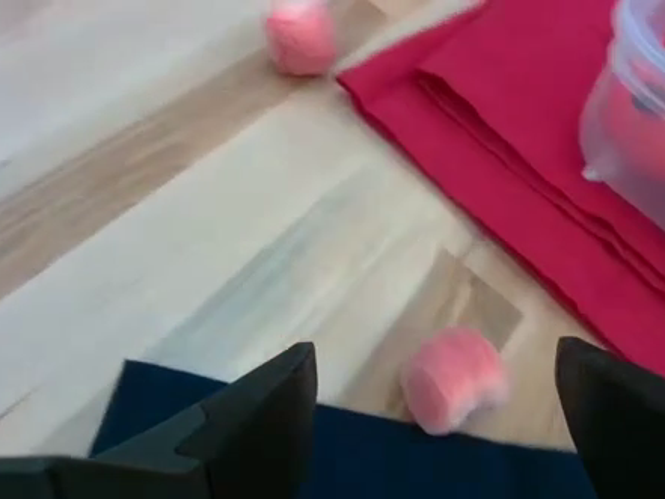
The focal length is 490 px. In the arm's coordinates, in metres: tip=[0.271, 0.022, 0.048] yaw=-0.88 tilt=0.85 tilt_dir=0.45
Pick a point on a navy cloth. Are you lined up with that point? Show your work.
Navy cloth: pixel (406, 487)
Going straight down, the gripper lands at: (376, 411)
Error right in the image ≈ 0.009 m
Error up in the image ≈ -0.023 m
Image right, in the arm's axes = (cos(yaw), sin(yaw)) = (cos(-0.88), sin(-0.88)) = (0.637, -0.771)
Image up, in the arm's axes = (-sin(yaw), cos(yaw)) = (0.771, 0.637)
Move = error right × image right + error up × image up = 0.009 × (0.637, -0.771) + (-0.023) × (0.771, 0.637) = (-0.012, -0.022) m
New position = tip + move = (0.271, 0.022) + (-0.012, -0.022) = (0.259, 0.000) m
Length of the move = √((-0.012)² + (-0.022)²) = 0.025 m
Lined up (within 0.02 m)? 0.025 ≥ 0.02, so no
